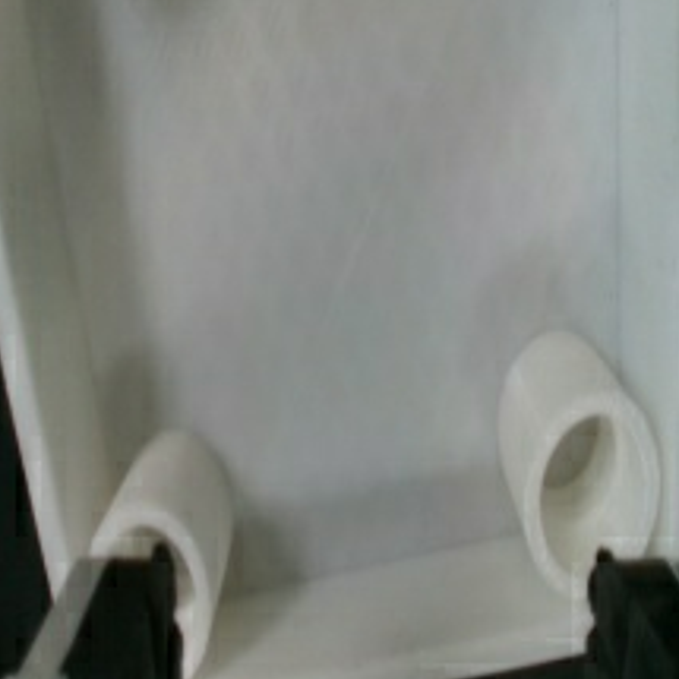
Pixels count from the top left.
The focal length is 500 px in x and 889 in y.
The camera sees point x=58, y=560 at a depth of 136 mm.
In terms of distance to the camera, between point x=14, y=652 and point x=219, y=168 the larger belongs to point x=14, y=652.
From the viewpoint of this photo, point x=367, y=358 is 150 mm away.
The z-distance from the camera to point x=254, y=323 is 148 mm.
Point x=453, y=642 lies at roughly 144 mm from the camera.
